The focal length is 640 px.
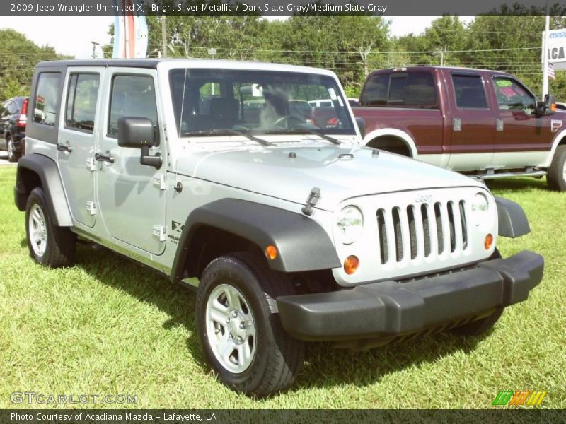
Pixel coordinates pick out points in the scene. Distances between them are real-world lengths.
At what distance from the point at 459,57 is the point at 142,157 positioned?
78.0 m

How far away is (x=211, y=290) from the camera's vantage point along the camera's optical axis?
351 centimetres

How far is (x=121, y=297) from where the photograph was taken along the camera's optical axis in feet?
16.2

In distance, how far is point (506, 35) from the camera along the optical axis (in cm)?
7556

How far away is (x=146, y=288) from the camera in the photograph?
517 centimetres

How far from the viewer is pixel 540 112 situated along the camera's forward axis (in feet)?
33.5

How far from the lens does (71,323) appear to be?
4.38m

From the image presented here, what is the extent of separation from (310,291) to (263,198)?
0.55 meters

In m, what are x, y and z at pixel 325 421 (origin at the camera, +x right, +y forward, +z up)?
(0.21, 3.17, -1.04)

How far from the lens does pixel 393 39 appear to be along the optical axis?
3130 inches

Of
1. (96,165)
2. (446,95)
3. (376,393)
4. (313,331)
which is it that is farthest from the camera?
(446,95)

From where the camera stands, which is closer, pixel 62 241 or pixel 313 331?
pixel 313 331

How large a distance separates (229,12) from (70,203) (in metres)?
58.4

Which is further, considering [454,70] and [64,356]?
[454,70]

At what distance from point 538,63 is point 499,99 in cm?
7066

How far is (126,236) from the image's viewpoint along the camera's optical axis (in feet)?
14.8

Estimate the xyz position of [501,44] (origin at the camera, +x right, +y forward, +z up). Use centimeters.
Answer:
(2600, 7612, 2002)

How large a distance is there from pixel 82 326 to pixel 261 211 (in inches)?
72.5

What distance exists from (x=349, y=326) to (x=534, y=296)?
8.24 feet

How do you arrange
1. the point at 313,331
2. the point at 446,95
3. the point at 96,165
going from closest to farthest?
the point at 313,331, the point at 96,165, the point at 446,95

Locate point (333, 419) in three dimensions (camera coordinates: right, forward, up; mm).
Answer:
(252, 3189, -1036)

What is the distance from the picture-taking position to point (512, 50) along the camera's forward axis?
74.1 meters

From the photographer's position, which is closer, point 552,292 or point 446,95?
point 552,292
